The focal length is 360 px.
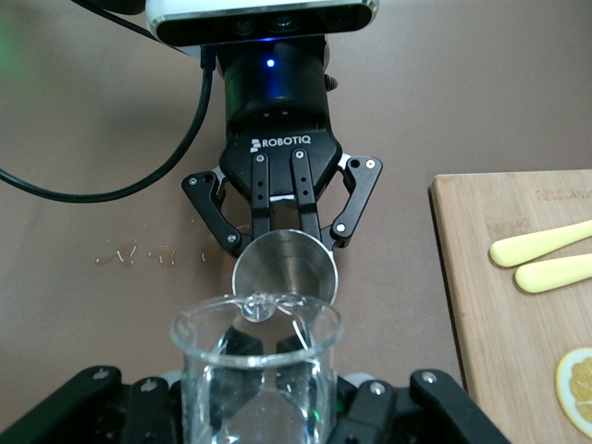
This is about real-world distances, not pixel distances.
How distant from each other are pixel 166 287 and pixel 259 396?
9.35 inches

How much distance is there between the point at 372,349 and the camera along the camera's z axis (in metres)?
0.28

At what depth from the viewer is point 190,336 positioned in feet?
0.44

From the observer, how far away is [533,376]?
247mm

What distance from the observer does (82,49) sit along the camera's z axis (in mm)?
474

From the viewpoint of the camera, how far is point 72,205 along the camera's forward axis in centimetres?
36.2

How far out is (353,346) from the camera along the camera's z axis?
0.28 metres

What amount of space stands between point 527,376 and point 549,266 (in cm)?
8.4

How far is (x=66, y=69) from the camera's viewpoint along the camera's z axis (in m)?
0.46

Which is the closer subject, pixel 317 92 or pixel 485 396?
pixel 317 92

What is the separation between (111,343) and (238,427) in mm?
252

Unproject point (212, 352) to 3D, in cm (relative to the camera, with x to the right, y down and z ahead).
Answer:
(-2.7, 4.0, 11.1)

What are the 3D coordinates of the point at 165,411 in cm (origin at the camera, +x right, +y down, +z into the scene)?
(-3.6, 5.0, 9.5)

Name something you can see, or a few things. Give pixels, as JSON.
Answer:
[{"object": "beaker", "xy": [257, 365]}]

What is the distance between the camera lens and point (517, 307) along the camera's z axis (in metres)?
0.27

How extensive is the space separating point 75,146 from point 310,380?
407 millimetres

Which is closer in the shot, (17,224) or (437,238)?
(437,238)
